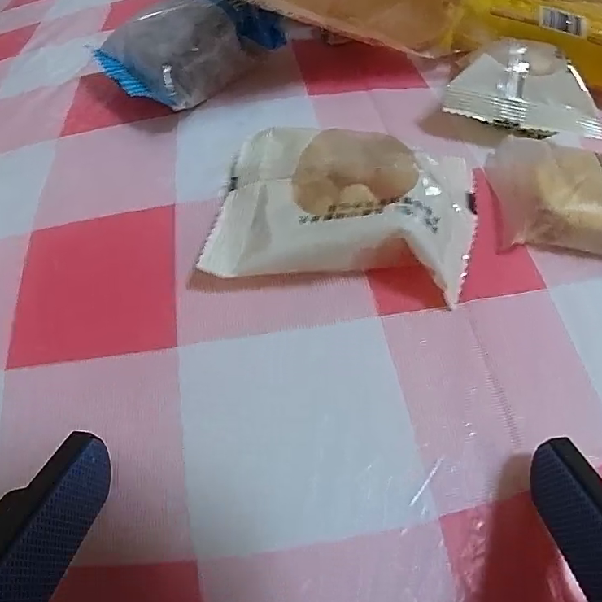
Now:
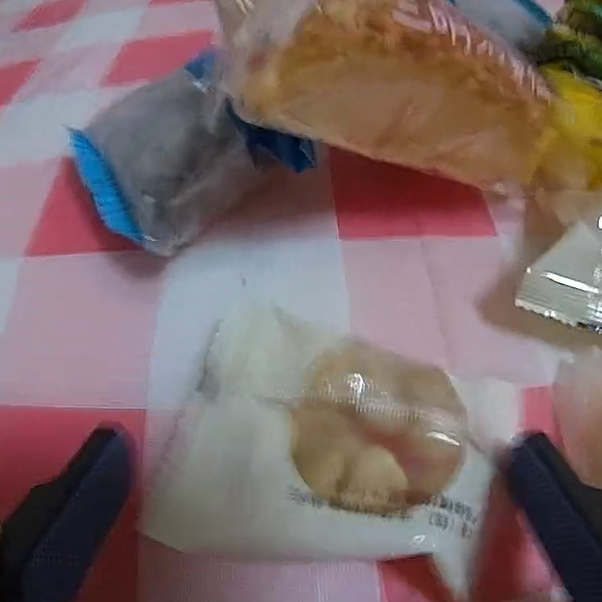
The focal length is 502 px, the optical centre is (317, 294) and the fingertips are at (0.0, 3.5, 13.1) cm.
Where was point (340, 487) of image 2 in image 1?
[332, 208]
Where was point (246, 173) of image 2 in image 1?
[236, 55]
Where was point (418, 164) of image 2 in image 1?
[360, 34]
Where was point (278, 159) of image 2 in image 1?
[259, 44]
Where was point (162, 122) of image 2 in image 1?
[171, 24]
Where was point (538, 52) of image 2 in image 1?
out of view
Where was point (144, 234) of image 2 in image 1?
[164, 96]
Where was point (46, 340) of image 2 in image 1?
[86, 181]
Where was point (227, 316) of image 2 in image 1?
[231, 145]
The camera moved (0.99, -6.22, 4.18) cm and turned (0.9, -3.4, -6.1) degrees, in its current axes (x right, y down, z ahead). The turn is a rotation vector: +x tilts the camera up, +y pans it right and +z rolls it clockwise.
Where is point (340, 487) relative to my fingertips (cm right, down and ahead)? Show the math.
Same point in image 1: (332, 208)
Lens distortion: small
Without the rotation = (332, 208) rotated by (-0.9, 3.4, 6.1) degrees = (370, 219)
Parallax in y = 219 − 487 = -268 px
Pixels from centre = 219 − 294 = -75 px
Depth = (focal length × move down − pixels from centre × move ahead) ÷ parallax = (502 × (-6.22) − (-75) × 4.18) ÷ (-268) = (-3122.44 − (-313.5)) ÷ (-268) = -2808.94 ÷ (-268) = 10.5 cm
Right of the camera ≈ 0.5 cm
Down from the camera ≈ 4.3 cm
Offset = (right, down, depth) − fingertips = (0.5, 4.3, 10.5) − (0.0, 3.5, 13.1) = (0.5, 0.8, -2.6) cm
Would the fingertips close on that exact spot? maybe
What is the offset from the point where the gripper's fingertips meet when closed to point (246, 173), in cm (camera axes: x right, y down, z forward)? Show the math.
Same point in image 1: (236, 55)
Lens distortion: too large to triangulate
Depth ≈ 15.1 cm
Right of the camera = (x − centre x) × depth ÷ focal length = (246 − 317) × 15.1 ÷ 502 = -2.1 cm
Down from the camera = (y − centre y) × depth ÷ focal length = (173 − 294) × 15.1 ÷ 502 = -3.6 cm
Offset = (right, down, depth) − fingertips = (-2.1, -3.6, 15.1) − (0.0, 3.5, 13.1) = (-2.1, -7.1, 2.0) cm
Would the fingertips close on that exact spot? no
